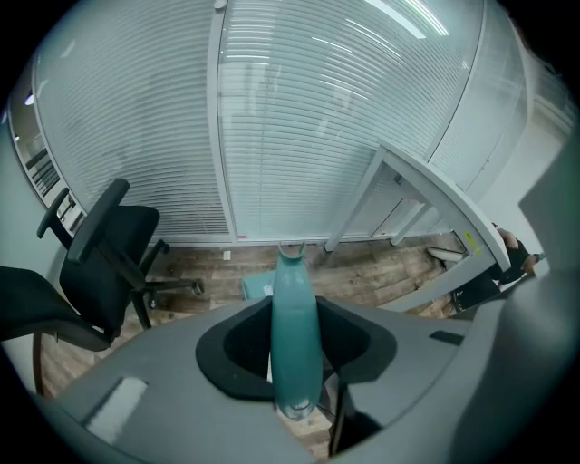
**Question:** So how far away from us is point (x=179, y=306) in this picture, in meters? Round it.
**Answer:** Around 0.57 meters.

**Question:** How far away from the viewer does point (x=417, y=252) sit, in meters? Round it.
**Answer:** Around 1.15 meters.

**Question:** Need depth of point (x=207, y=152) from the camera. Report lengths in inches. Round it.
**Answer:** Around 17 inches.

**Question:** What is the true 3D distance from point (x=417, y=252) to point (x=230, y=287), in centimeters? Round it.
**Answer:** Around 176 centimeters.

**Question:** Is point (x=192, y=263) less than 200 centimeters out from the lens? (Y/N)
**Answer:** Y.

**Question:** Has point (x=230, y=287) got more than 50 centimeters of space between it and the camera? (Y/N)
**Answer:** Y.

